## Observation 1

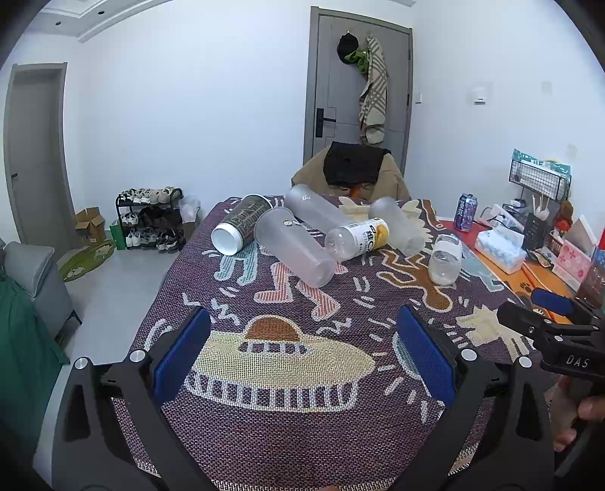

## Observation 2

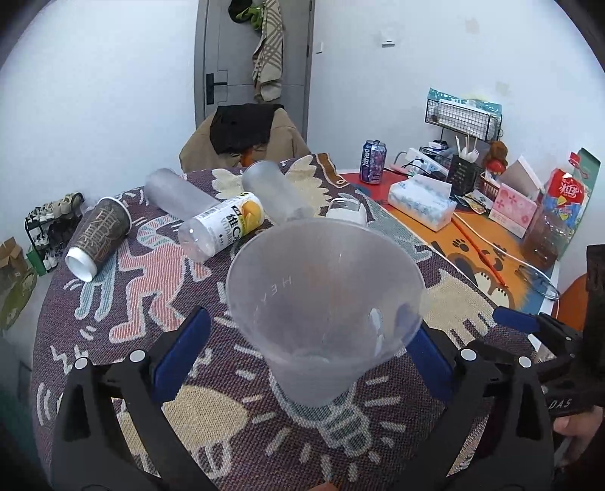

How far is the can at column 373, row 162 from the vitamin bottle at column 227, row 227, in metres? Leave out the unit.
0.42
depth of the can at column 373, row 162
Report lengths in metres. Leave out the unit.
0.56
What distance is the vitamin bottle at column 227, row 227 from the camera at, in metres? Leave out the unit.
0.31
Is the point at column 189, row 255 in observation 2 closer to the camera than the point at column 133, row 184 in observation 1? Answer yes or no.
Yes.
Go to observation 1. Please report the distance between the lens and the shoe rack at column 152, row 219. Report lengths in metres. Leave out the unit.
1.67
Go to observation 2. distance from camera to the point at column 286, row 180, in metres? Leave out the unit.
0.41
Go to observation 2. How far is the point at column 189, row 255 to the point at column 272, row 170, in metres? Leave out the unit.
0.22
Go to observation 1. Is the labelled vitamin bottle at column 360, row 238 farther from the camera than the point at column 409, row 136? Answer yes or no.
No.
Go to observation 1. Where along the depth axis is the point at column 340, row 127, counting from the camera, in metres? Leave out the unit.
1.67
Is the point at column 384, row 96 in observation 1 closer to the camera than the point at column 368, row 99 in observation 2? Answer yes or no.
No.
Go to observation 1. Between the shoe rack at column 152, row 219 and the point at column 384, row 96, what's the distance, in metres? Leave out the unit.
2.12
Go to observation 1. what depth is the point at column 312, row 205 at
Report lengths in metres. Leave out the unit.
0.53
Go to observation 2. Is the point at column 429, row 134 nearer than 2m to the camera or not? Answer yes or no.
Yes.
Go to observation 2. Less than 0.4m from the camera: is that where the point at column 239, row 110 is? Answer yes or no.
No.
